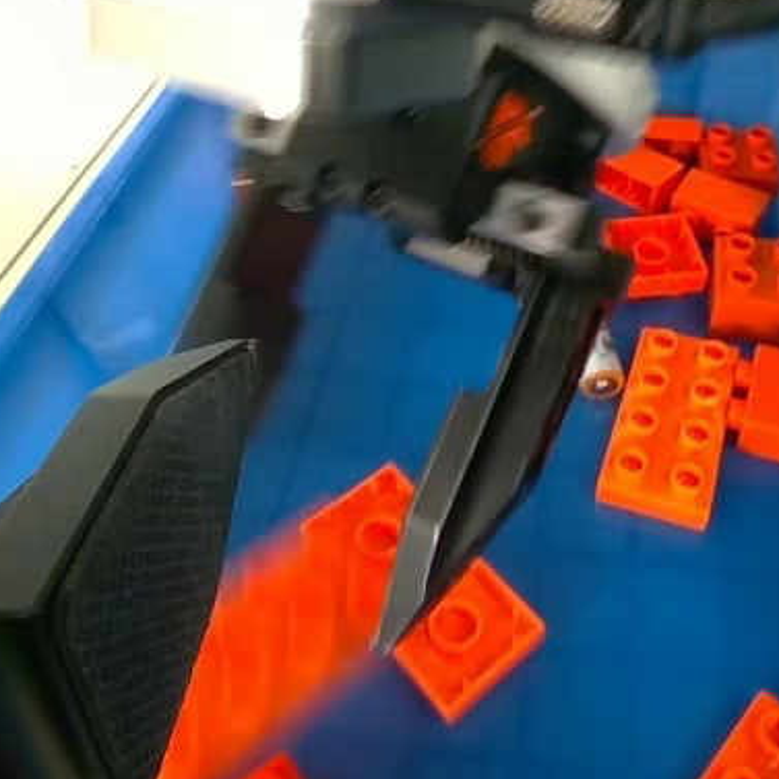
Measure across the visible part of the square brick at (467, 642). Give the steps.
Real size ≈ 3.0 cm
Endpoints: (422, 688), (517, 593)
Apparent size = √((517 − 422)² + (688 − 593)²) = 134 px
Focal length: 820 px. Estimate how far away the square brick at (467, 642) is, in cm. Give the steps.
Distance from the camera = focal length × real size / apparent size = 820 × 3.0 / 134 = 18.4 cm
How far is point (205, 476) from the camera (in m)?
0.082
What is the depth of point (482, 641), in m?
0.185
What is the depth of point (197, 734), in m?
0.178
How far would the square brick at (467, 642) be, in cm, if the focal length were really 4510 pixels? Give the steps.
Distance from the camera = focal length × real size / apparent size = 4510 × 3.0 / 134 = 101.0 cm
